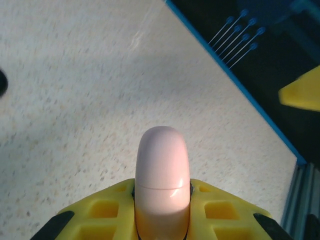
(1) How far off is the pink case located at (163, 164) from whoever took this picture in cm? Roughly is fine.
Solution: 7
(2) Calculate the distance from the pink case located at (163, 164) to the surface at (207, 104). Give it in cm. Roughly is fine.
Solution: 37
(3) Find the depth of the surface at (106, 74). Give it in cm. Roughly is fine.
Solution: 31
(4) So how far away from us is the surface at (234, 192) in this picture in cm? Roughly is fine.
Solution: 32
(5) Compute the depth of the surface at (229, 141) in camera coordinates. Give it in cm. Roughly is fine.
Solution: 39
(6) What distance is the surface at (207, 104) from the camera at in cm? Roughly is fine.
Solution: 42
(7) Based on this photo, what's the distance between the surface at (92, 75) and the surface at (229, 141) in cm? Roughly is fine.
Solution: 28
